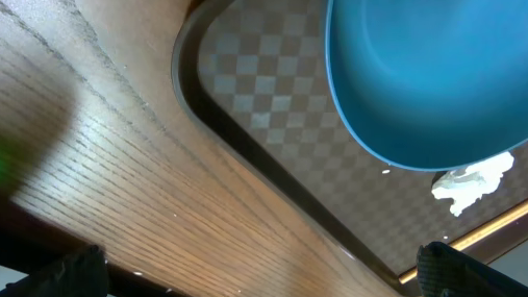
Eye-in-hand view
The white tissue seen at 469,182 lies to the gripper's right.
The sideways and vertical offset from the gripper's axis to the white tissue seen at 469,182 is 0.181 m right and 0.086 m down.
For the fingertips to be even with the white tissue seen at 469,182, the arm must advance 0.174 m.
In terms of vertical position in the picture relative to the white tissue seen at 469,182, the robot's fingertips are further down.
